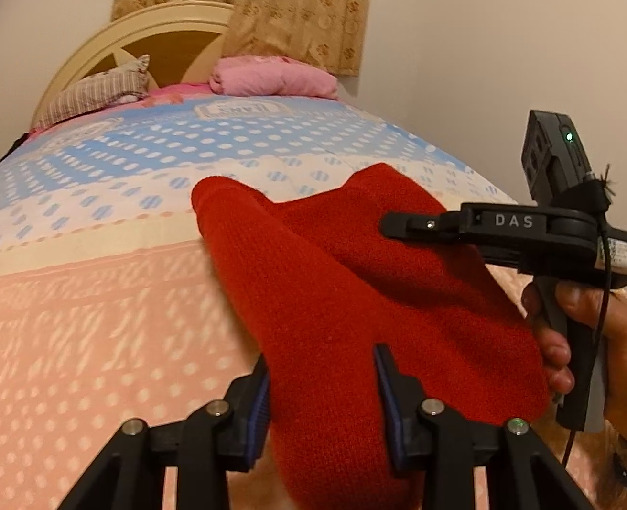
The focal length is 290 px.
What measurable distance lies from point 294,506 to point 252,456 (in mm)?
102

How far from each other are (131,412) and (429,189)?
1.722 ft

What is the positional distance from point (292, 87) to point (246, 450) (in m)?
1.33

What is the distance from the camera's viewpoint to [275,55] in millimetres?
1382

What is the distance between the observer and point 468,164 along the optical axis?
146.7 centimetres

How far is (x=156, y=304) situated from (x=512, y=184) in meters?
1.54

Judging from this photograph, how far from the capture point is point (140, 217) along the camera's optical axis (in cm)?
32.2

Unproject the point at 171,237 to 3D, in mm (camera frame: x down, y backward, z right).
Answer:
(-21, -299, -158)

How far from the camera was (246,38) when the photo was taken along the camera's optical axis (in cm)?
127.4

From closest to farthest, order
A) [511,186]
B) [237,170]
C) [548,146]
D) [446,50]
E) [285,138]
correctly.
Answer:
[548,146] < [237,170] < [285,138] < [511,186] < [446,50]

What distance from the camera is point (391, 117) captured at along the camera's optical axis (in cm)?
191.6

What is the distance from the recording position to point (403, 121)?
195.5 centimetres

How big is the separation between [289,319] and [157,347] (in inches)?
5.29

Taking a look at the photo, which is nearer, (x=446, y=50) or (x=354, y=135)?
(x=354, y=135)

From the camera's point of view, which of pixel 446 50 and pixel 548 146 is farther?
pixel 446 50

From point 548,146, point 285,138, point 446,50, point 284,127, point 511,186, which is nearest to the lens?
point 548,146

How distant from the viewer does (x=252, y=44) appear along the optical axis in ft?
4.29

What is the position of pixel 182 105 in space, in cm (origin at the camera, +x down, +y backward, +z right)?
(-54.9, -89.2, -47.6)

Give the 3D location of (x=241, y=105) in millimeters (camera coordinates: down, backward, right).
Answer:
(-535, -922, -259)

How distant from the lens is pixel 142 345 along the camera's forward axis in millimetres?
192

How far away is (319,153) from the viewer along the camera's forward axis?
542mm

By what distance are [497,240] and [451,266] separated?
0.144ft

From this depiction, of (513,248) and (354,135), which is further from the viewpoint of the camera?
(354,135)
